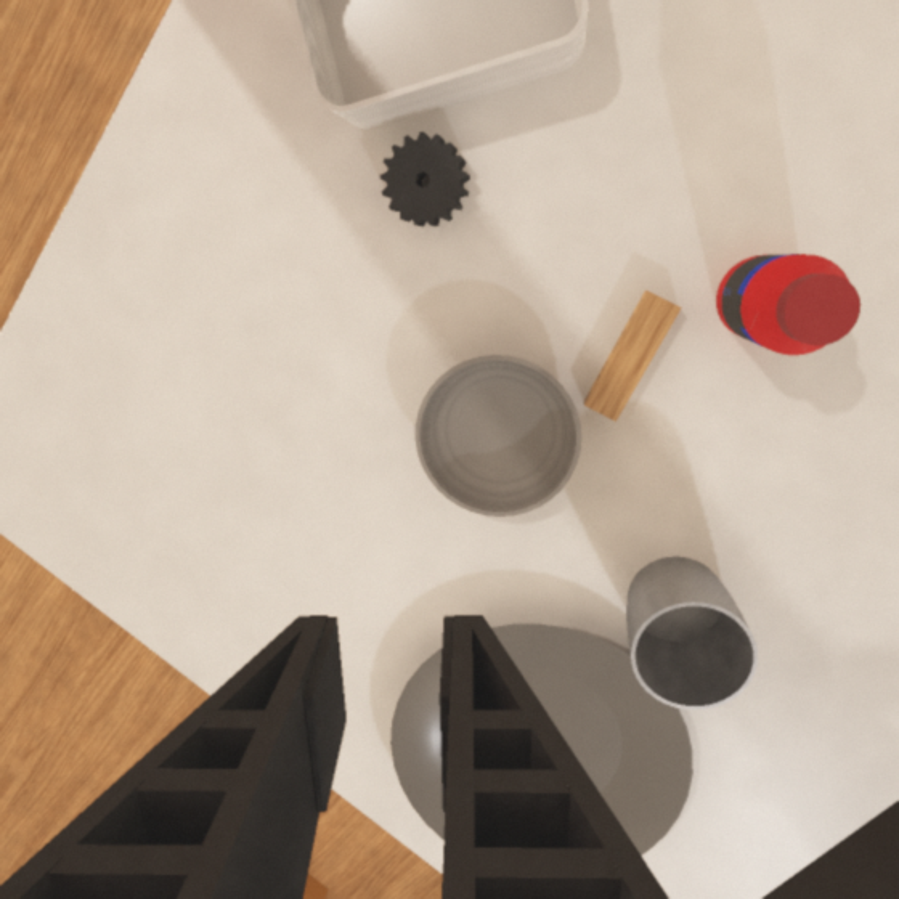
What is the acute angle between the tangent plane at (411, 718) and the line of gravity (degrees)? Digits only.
65
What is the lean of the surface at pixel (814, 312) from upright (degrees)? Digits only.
90
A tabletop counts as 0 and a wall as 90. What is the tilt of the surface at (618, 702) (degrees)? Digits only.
21
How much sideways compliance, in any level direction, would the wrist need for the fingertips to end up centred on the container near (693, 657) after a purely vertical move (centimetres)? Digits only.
19
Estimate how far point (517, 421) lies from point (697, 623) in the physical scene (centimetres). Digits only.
18
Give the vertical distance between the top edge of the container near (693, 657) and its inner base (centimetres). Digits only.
6
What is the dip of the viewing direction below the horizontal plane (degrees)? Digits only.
72
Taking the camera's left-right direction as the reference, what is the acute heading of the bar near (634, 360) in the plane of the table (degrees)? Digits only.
65
